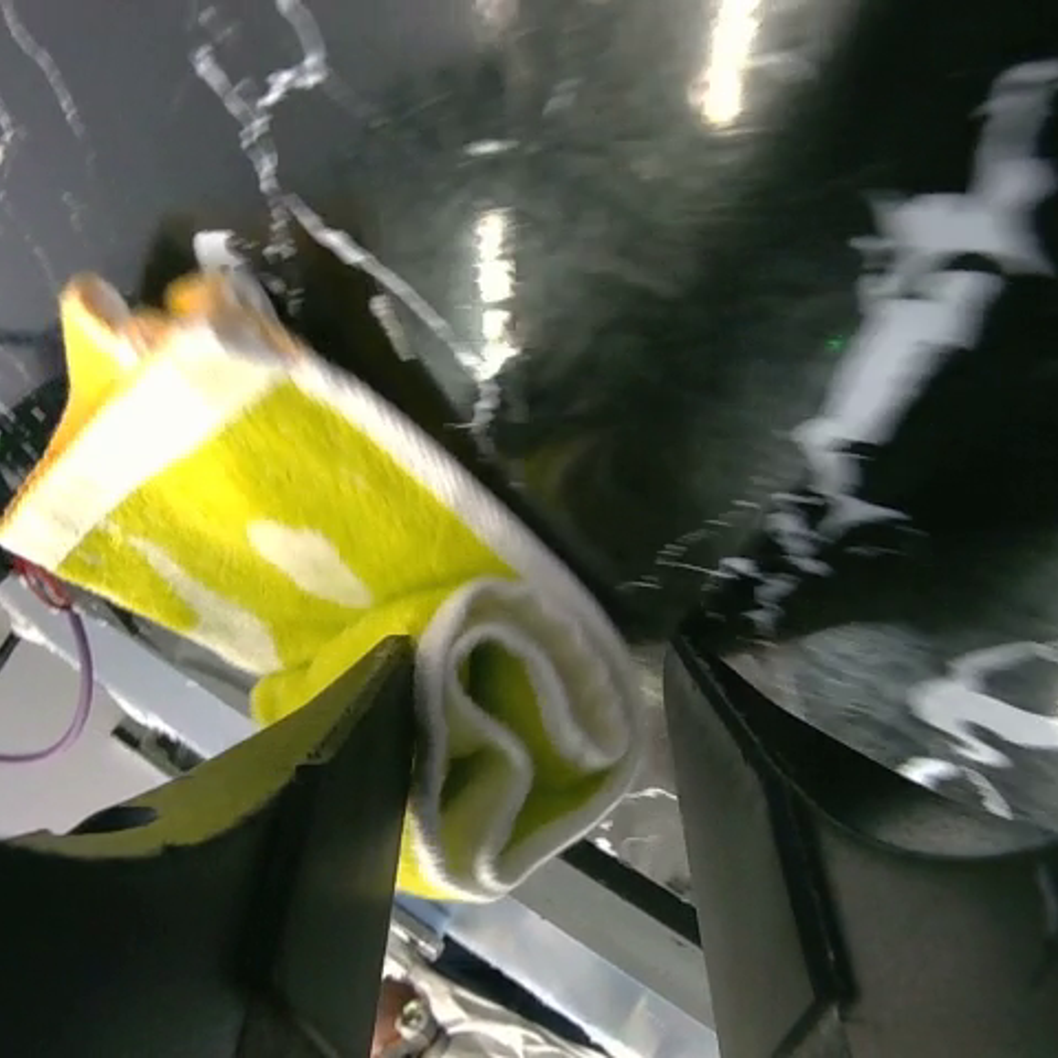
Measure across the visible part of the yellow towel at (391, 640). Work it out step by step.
Real size ~ 13.1 cm
Edge pixels: (69, 366), (599, 818)
Size in pixels = sqrt((599 - 69)**2 + (818 - 366)**2) = 697 px
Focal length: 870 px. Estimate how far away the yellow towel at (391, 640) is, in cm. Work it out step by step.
Depth = focal length * real size / size in pixels = 870 * 13.1 / 697 = 16.4 cm
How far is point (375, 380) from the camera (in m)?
0.139
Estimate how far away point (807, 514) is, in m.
0.106
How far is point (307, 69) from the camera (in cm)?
9.7
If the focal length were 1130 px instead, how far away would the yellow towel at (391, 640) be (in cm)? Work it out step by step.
Depth = focal length * real size / size in pixels = 1130 * 13.1 / 697 = 21.2 cm
